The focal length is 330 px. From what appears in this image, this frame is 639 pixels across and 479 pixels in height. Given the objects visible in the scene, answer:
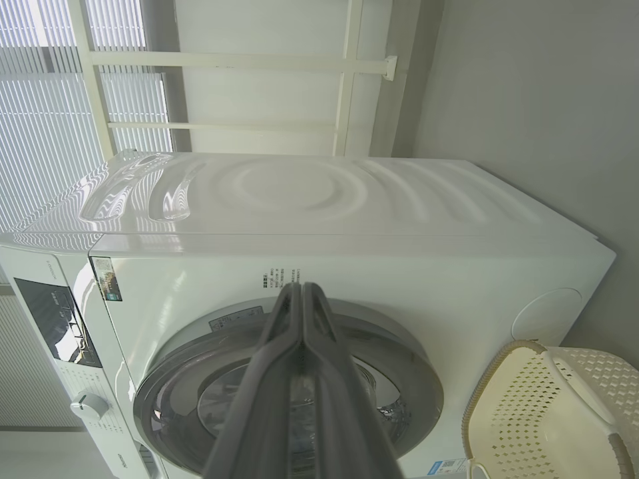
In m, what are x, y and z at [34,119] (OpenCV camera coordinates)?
(-1.083, -0.463, 1.161)

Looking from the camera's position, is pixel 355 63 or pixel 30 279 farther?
pixel 355 63

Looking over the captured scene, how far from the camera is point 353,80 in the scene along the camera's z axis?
48.64 inches

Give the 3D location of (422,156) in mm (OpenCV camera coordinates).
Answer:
(321, -262, 1091)

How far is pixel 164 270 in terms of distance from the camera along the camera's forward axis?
1.243 feet

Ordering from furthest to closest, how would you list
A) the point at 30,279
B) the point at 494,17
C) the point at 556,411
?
the point at 494,17 > the point at 556,411 > the point at 30,279

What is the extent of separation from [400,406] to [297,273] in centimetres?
27.1

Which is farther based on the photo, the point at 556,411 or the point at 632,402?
the point at 556,411

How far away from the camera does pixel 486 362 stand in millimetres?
516

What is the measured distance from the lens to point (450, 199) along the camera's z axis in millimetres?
631

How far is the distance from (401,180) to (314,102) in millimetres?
670

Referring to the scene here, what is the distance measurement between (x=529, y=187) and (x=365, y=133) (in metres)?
0.754

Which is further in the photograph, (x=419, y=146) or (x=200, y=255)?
(x=419, y=146)

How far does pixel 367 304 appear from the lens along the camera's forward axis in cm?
43.3

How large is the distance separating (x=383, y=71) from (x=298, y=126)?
13.57 inches

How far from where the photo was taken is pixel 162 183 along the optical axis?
1.903 feet

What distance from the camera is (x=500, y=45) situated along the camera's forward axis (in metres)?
0.757

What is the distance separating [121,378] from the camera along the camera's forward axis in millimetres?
461

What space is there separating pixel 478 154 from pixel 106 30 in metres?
1.184

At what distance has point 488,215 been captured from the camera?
1.856 ft

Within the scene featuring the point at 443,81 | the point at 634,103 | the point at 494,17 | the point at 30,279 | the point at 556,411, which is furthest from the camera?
the point at 443,81

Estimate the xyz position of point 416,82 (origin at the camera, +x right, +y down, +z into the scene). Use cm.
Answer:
(29.4, -48.6, 107.1)

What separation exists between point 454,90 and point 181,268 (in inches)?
34.54
